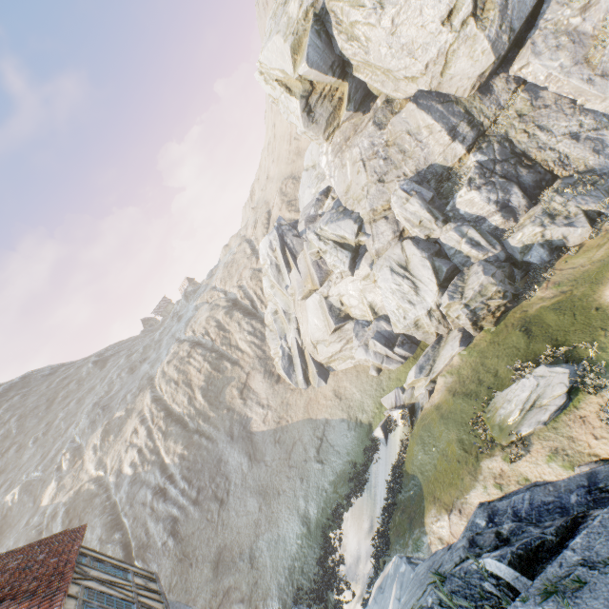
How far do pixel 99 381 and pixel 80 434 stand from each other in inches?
890

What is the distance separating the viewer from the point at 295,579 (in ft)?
59.9

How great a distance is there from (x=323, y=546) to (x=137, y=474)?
26214mm

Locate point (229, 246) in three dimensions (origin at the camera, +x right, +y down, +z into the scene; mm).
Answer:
(-17402, -13412, 70938)

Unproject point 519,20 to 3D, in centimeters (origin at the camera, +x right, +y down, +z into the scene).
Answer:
(1077, -1425, 1528)

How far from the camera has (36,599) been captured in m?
5.93

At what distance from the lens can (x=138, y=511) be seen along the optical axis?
99.0 ft

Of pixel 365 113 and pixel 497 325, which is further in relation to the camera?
pixel 365 113

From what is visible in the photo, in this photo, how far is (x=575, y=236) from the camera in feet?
47.3

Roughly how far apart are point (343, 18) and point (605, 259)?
20214 millimetres

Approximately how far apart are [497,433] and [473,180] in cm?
1383

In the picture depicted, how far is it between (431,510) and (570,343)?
9014 millimetres

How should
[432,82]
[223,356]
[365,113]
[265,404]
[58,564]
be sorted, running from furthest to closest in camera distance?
[223,356] > [265,404] > [365,113] > [432,82] > [58,564]

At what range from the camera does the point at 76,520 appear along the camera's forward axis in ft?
113

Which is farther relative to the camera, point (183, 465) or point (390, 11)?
point (183, 465)

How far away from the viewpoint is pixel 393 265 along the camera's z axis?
2131cm

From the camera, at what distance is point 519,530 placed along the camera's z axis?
13.0 ft

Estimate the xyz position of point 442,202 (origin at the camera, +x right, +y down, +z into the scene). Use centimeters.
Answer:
(889, -657, 1955)

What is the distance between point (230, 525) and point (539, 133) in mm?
33877

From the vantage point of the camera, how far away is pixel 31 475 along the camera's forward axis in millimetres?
50844

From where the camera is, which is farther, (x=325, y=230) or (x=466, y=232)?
(x=325, y=230)

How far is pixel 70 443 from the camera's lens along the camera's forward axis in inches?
2013

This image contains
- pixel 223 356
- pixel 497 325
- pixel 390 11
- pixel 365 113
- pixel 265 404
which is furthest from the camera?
pixel 223 356
